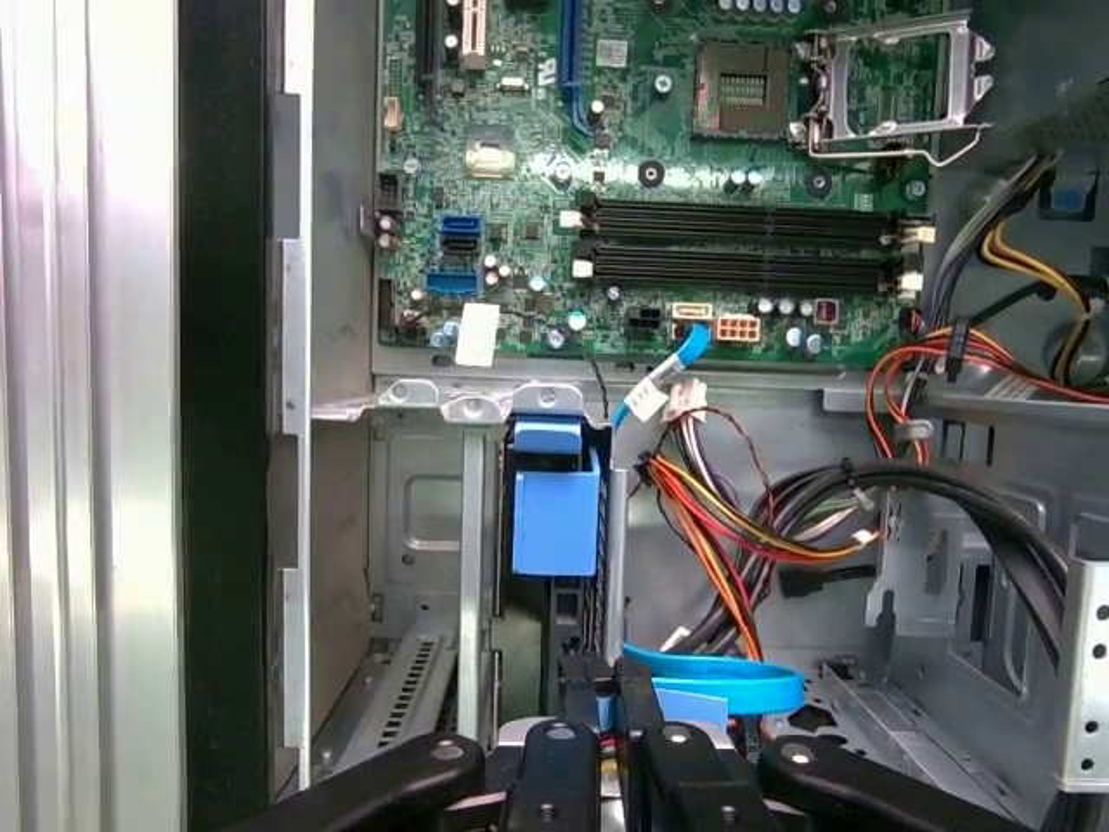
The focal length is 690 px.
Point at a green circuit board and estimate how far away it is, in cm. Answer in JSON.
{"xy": [487, 143], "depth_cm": 29.7}
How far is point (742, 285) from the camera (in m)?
0.299
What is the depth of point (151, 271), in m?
0.319
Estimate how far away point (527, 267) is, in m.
0.302
